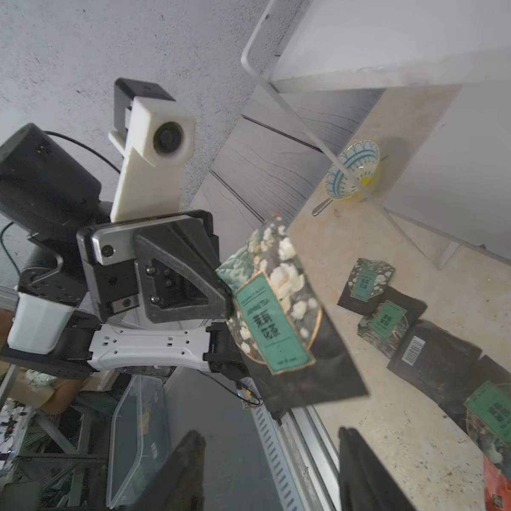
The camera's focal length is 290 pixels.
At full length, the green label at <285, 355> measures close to 1.9 in.
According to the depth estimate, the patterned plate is 22.2 in from the camera.
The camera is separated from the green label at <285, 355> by 5.9 in.
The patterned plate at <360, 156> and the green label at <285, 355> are 20.1 in apart.
